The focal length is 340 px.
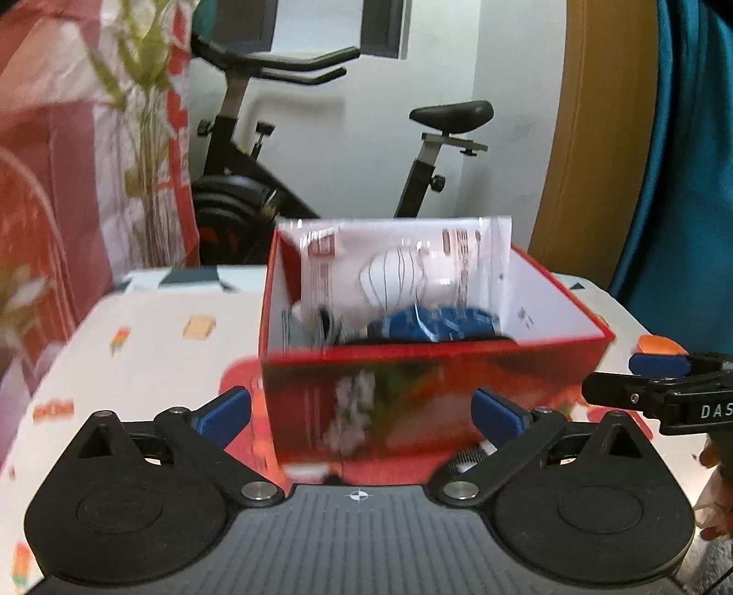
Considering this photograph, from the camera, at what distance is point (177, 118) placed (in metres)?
0.602

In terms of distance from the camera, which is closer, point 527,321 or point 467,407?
point 467,407

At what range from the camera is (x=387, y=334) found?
1.042 feet

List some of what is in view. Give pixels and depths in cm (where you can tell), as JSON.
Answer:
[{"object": "white face-mask pack", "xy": [403, 274], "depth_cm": 38.4}, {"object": "red box", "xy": [412, 397], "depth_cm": 23.3}, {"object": "blue pack", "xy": [434, 323], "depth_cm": 33.8}, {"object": "red-white curtain", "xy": [55, 160]}]

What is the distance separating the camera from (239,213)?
89.1cm

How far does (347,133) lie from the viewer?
1.076 metres

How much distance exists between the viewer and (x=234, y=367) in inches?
14.02

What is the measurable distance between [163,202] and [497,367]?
0.693 metres

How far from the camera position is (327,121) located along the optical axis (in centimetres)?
104.8

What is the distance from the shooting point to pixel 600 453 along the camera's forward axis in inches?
2.41

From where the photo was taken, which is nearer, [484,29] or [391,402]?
[391,402]

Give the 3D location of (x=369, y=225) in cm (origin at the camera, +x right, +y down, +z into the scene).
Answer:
(1.0, -9.1, 37.4)

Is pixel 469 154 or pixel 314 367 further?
pixel 469 154

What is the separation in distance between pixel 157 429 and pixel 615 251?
3.441 ft

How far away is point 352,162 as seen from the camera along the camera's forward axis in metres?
1.127

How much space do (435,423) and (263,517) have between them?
22.6 centimetres

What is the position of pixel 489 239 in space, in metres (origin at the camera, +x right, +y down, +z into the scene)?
(0.162, -0.087, 0.406)

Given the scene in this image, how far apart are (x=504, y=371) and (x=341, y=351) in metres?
0.124
